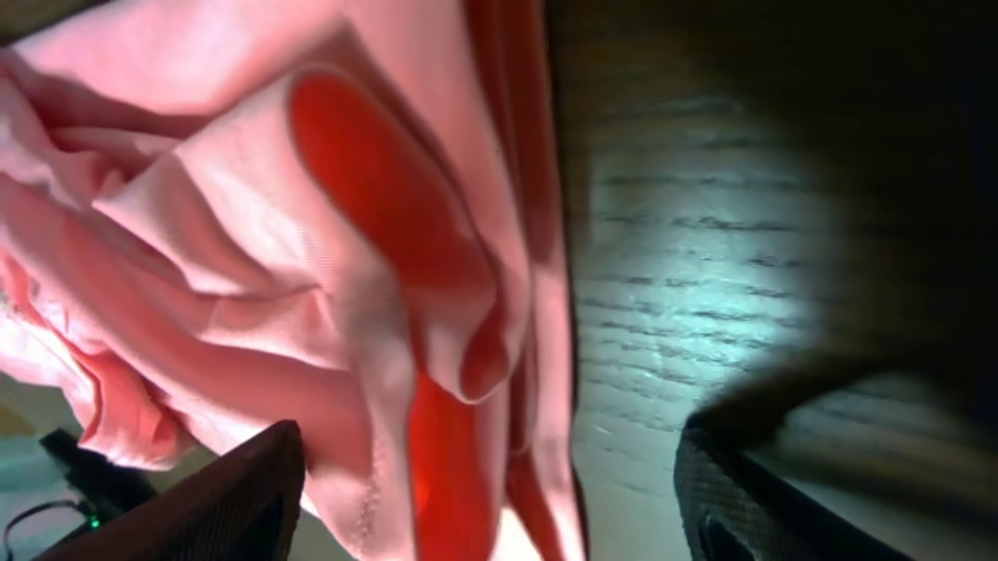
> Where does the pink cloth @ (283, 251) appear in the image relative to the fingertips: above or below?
In the image, the pink cloth @ (283, 251) is above the fingertips.
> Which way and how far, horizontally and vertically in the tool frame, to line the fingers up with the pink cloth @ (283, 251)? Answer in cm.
In the gripper's frame, pointing the fingers straight at the pink cloth @ (283, 251) calls for a shift of 3.9 cm left and 3.7 cm up.
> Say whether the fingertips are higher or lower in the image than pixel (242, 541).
In the image, the fingertips appear higher than pixel (242, 541).
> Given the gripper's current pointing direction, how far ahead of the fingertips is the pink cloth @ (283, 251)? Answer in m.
About 0.015 m along the axis.
